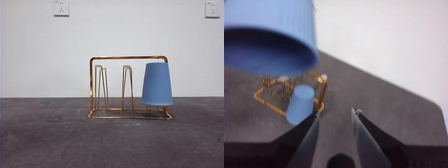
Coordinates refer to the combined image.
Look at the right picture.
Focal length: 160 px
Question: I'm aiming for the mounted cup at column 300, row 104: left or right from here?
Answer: left

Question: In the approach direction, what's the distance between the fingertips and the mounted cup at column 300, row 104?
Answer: 266 mm

